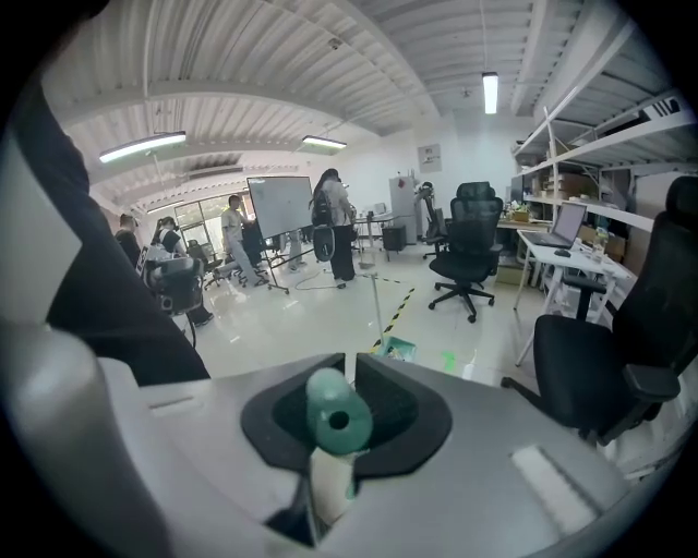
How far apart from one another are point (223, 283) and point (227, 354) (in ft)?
9.663

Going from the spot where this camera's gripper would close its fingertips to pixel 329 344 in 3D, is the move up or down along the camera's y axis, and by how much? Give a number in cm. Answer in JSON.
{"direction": "down", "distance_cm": 53.1}

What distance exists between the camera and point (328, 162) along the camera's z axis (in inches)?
187.71

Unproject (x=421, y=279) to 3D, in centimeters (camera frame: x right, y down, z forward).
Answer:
(96.4, 3.5, 214.8)

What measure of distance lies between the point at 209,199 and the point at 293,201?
5291 millimetres

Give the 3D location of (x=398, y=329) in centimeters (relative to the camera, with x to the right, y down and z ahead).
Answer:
(41.7, 46.3, 137.7)

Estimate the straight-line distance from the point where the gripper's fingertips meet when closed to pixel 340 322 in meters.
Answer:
1.569

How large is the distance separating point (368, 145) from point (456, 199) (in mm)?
3709

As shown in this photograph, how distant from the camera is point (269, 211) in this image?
2314mm

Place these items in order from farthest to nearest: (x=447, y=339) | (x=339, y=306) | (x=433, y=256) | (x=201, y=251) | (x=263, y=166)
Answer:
(x=263, y=166), (x=201, y=251), (x=433, y=256), (x=339, y=306), (x=447, y=339)

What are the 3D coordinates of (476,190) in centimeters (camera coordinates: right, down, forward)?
(121.1, -84.4, 125.9)

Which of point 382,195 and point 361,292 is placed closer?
point 361,292

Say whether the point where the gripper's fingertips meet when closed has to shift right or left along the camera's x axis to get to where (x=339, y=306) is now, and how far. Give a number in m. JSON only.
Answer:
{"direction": "left", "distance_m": 0.124}

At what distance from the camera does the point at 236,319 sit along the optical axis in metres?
1.926

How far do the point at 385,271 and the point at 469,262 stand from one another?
1378mm

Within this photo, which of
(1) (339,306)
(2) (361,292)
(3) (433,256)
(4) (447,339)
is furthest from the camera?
(3) (433,256)

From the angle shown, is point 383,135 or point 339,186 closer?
point 339,186

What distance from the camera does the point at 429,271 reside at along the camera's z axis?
7.575 feet

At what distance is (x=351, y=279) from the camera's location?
2525mm

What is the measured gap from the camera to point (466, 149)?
2.483 metres

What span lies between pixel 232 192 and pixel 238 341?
6.576m

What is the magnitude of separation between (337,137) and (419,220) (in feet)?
10.318

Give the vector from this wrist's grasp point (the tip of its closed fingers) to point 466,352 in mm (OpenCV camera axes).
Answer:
(852, 503, 895)

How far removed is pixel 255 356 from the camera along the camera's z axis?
4.266 feet

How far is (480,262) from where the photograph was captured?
126.6 centimetres

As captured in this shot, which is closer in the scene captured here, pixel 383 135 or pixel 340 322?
pixel 340 322

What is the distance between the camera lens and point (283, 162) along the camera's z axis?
4.828m
